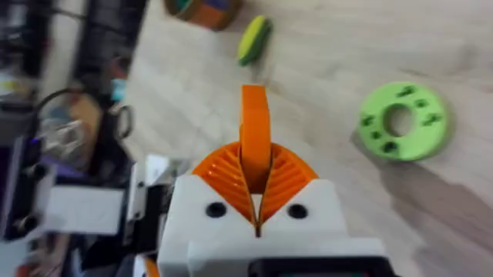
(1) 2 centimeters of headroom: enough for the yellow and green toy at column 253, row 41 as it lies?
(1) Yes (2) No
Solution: (2) No
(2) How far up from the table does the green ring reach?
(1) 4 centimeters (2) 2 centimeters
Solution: (2) 2 centimeters
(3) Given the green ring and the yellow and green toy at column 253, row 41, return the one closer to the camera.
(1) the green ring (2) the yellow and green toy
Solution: (1) the green ring
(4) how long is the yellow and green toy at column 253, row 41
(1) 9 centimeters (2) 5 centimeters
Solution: (1) 9 centimeters
